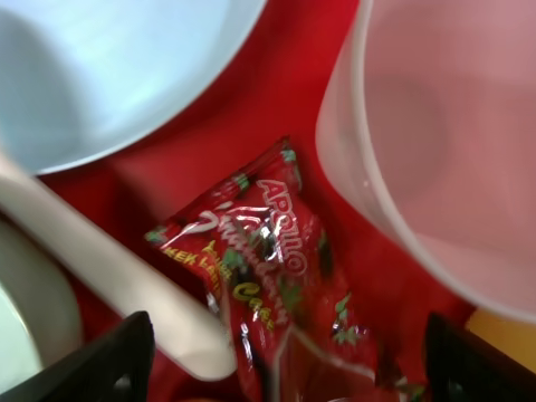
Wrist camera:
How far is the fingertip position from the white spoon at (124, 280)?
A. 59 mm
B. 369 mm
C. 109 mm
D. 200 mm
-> A.
